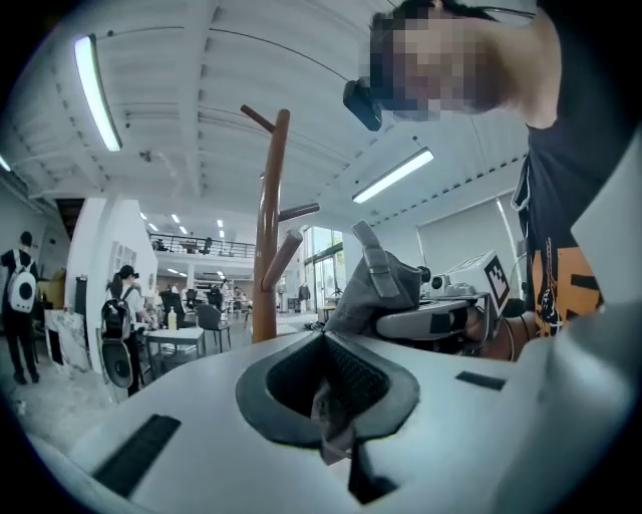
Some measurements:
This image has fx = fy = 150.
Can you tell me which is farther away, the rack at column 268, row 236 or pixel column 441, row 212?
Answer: Pixel column 441, row 212
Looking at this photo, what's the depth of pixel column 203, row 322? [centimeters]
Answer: 192.6 centimeters
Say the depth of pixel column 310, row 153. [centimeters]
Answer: 169.3 centimeters
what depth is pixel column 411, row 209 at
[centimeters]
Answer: 309.4 centimeters
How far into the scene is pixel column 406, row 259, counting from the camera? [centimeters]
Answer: 328.7 centimeters
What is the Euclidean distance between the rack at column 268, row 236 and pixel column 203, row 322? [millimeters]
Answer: 2749 millimeters
